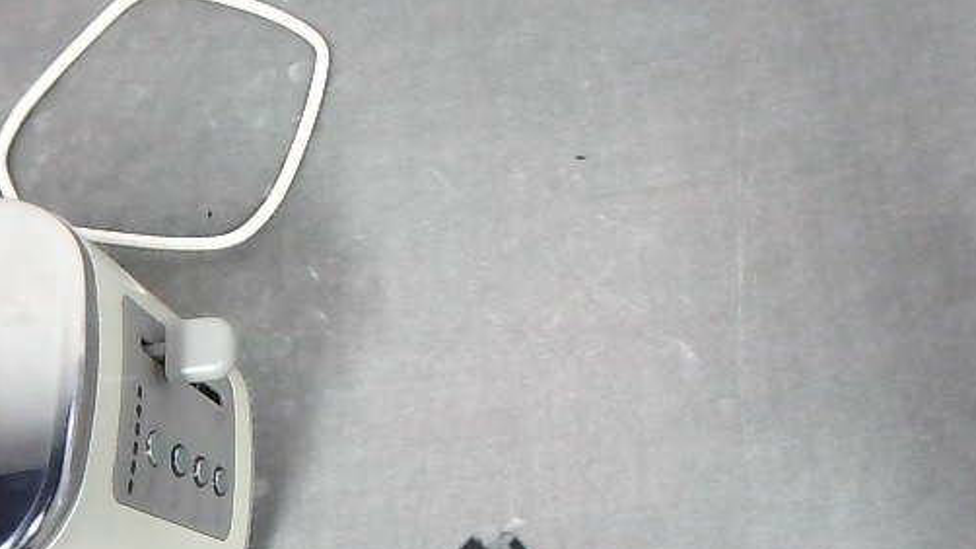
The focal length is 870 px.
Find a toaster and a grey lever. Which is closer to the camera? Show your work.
Toaster: at (47, 448), depth ~ 30.0 cm
Grey lever: at (195, 345), depth ~ 35.4 cm
Compare the depths: 30.0 < 35.4
Closer: toaster
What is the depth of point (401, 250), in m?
0.513
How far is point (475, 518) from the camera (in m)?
0.459
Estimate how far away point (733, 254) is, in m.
0.492
